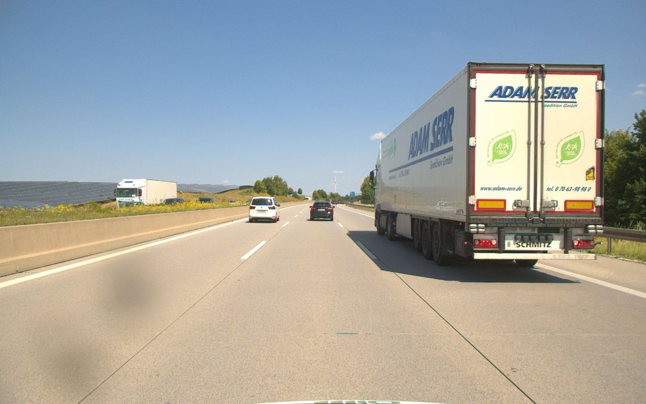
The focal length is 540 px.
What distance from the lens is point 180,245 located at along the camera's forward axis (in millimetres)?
17932

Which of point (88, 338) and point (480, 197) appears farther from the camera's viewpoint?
point (480, 197)

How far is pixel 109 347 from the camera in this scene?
5614 millimetres

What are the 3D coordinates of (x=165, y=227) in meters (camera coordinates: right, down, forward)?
(-6.65, 1.12, 22.18)

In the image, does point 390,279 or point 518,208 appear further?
point 390,279

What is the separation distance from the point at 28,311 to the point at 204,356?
344 cm

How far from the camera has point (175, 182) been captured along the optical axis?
75636 millimetres

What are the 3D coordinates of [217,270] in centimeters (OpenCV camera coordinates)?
(-238, 147, 1171)

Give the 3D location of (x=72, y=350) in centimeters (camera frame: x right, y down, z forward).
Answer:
(-255, 144, 543)

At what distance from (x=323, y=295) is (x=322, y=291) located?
1.65 feet

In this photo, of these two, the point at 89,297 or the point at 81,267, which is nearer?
the point at 89,297

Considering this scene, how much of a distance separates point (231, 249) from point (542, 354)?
40.4 feet

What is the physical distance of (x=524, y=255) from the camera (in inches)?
436

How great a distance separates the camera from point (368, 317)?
7.07 meters

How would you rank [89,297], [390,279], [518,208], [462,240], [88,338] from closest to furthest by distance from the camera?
1. [88,338]
2. [89,297]
3. [518,208]
4. [390,279]
5. [462,240]

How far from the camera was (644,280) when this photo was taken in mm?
10762

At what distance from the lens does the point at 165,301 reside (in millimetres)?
8126

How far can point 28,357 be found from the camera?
206 inches

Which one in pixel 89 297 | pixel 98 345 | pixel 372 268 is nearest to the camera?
pixel 98 345

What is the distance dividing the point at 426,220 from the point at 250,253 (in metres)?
5.02

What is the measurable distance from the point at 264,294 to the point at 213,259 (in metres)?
5.41

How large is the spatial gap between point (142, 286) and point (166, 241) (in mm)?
10394

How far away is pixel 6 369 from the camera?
485 cm
